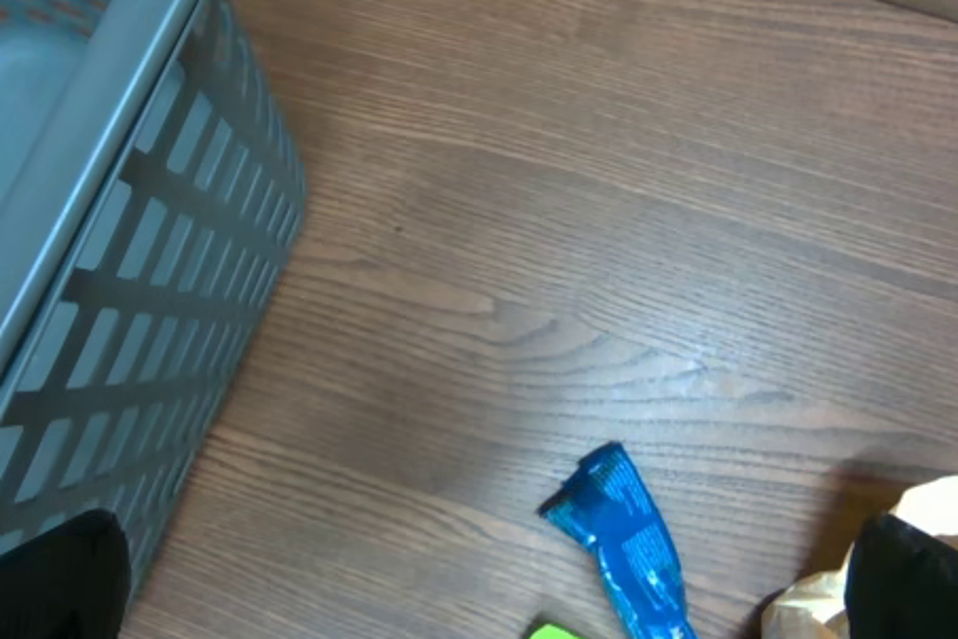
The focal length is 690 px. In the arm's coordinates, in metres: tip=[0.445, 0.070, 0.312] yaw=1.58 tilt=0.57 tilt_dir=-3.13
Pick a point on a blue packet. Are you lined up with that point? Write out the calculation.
Blue packet: at (603, 508)
Where the gripper would land: (471, 428)
Offset right in the image ≈ 0.074 m
Offset up in the image ≈ -0.041 m
Image right, in the arm's axes = (cos(yaw), sin(yaw)) = (cos(1.58), sin(1.58)) = (-0.009, 1.000)
Image up, in the arm's axes = (-sin(yaw), cos(yaw)) = (-1.000, -0.009)
Move = offset right * image right + offset up * image up = 0.074 * (-0.009, 1.000) + (-0.041) * (-1.000, -0.009) = (0.040, 0.074) m
Target = tip + move = (0.445, 0.070) + (0.040, 0.074) = (0.485, 0.144) m
Length of the move = sqrt(0.040^2 + 0.074^2) = 0.084 m
Lined up (within 0.02 m)? 0.084 >= 0.02, so no
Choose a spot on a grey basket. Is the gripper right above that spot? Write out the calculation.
Grey basket: at (53, 180)
Where the gripper would land: (471, 428)
Offset right in the image ≈ -0.088 m
Offset up in the image ≈ 0.066 m
Image right, in the arm's axes = (cos(yaw), sin(yaw)) = (cos(1.58), sin(1.58)) = (-0.009, 1.000)
Image up, in the arm's axes = (-sin(yaw), cos(yaw)) = (-1.000, -0.009)
Move = offset right * image right + offset up * image up = -0.088 * (-0.009, 1.000) + 0.066 * (-1.000, -0.009) = (-0.065, -0.089) m
Target = tip + move = (0.445, 0.070) + (-0.065, -0.089) = (0.380, -0.019) m
Length of the move = sqrt((-0.065)^2 + (-0.089)^2) = 0.110 m
Lined up (within 0.02 m)? 0.110 >= 0.02, so no
